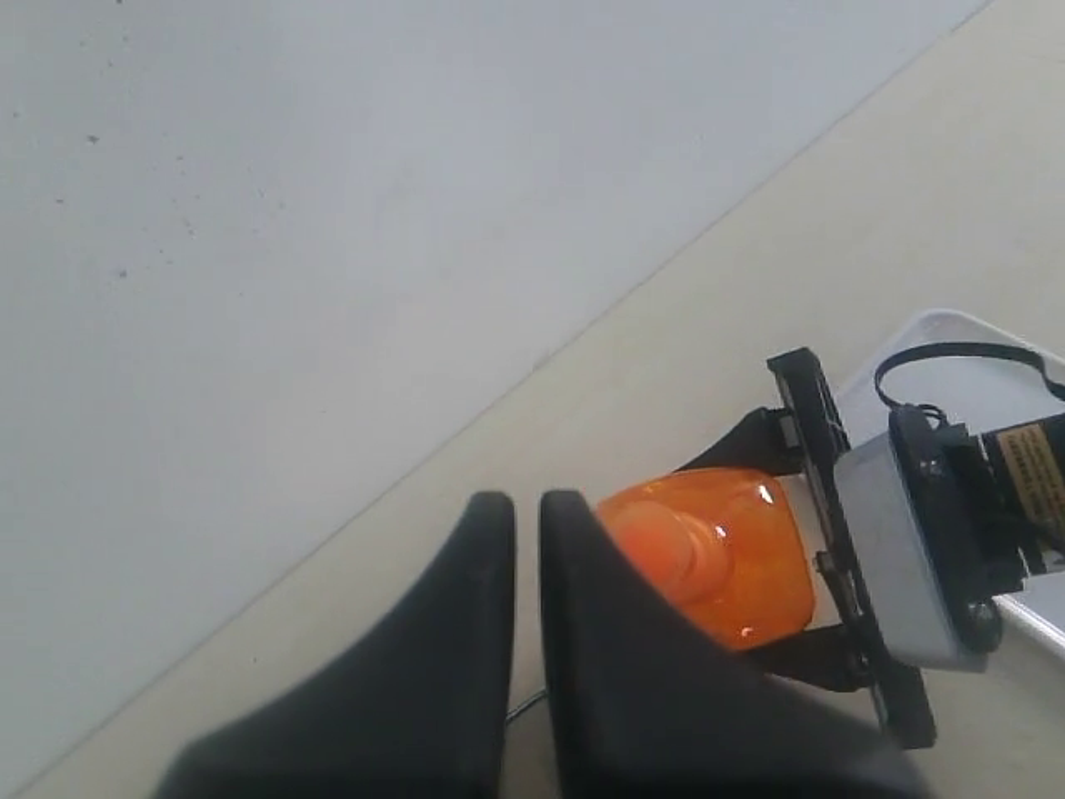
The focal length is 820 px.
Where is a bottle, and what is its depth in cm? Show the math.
Pixel: (733, 551)
Endpoints: (681, 471), (739, 648)
Size in pixels = √((739 - 681)² + (648 - 471)²) = 186 px
Physical size ≈ 7.6 cm
Depth = focal length × physical size / size in pixels = 820 × 7.6 / 186 = 33.5 cm
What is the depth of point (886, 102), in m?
0.818
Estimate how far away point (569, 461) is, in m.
0.641
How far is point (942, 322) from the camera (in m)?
0.634
